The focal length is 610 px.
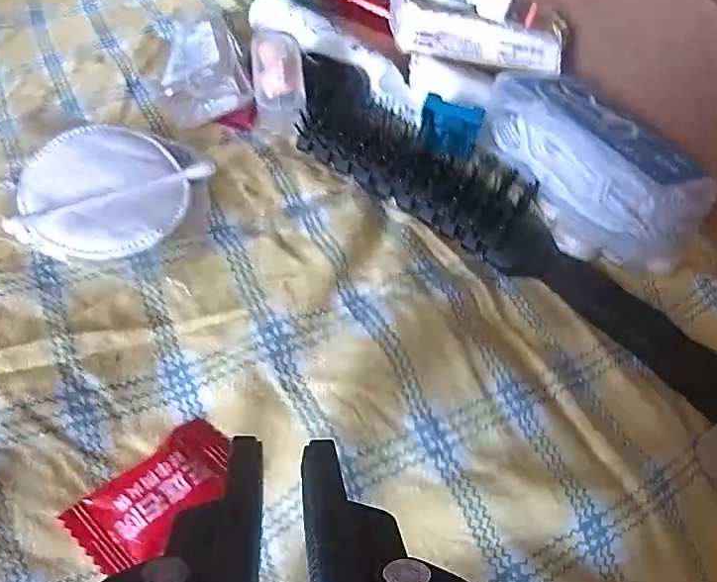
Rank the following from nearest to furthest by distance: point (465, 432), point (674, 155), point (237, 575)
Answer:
point (237, 575) → point (465, 432) → point (674, 155)

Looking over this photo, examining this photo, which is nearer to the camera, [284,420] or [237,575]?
[237,575]

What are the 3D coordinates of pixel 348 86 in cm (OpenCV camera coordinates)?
(-0.3, -8.3, 23.7)

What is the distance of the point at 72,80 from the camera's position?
0.23m

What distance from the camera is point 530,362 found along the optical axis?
0.19m

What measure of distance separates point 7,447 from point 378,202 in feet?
0.49

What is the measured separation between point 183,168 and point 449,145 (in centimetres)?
9.9

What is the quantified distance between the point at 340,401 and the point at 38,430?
0.270ft

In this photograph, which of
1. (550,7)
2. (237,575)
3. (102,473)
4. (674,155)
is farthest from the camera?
(550,7)

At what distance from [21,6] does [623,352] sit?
331mm

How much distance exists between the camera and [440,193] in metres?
0.21

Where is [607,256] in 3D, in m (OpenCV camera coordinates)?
(0.093, -0.013, 0.214)

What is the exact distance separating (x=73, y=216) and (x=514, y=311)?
0.483 feet

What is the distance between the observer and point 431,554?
0.14m

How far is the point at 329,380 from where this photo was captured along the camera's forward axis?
0.17 meters

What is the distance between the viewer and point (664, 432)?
0.18m

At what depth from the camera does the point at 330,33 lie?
0.834 ft

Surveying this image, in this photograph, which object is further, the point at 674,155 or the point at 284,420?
the point at 674,155

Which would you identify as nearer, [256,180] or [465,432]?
[465,432]

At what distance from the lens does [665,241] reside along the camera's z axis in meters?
0.21

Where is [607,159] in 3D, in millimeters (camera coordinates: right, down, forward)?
(88, -45, 198)

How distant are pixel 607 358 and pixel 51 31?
0.29 meters

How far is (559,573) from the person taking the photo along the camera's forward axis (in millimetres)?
146
